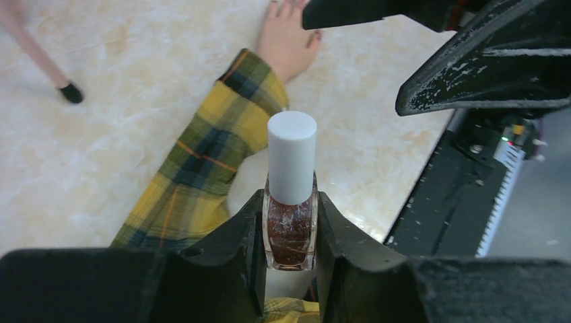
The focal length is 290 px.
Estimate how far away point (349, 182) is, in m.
0.398
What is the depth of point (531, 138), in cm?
48.1
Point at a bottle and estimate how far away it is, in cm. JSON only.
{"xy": [290, 191], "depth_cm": 10.2}
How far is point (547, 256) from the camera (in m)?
0.419
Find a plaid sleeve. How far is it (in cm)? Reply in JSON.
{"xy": [179, 211], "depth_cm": 29.7}
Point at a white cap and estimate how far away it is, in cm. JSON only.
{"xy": [292, 126], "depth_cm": 8.9}
